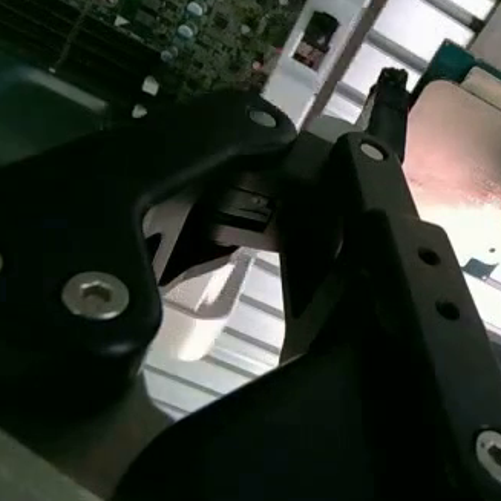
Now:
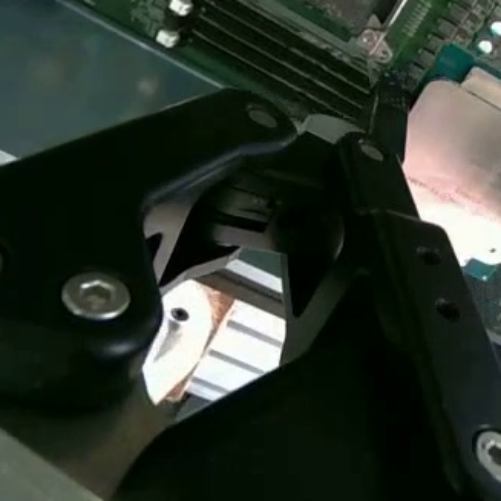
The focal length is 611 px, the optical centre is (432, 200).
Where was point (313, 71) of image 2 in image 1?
[44, 17]
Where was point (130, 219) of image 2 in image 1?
on the gripper
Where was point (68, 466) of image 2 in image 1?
on the gripper
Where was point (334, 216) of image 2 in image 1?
on the gripper
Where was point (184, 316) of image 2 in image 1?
out of view
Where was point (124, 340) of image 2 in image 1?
on the gripper
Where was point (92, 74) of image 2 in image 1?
out of view
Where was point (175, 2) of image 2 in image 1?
out of view
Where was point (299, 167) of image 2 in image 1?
on the gripper
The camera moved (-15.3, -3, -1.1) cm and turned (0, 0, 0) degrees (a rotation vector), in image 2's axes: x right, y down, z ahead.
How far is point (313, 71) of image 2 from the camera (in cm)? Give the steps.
In image 1: (44, 17)
Lens distortion: too large to triangulate
Depth by eye ≈ 35.2 cm
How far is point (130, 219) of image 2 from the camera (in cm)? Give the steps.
In image 1: it moves with the camera, so can't triangulate
Depth by eye ≈ 7.4 cm
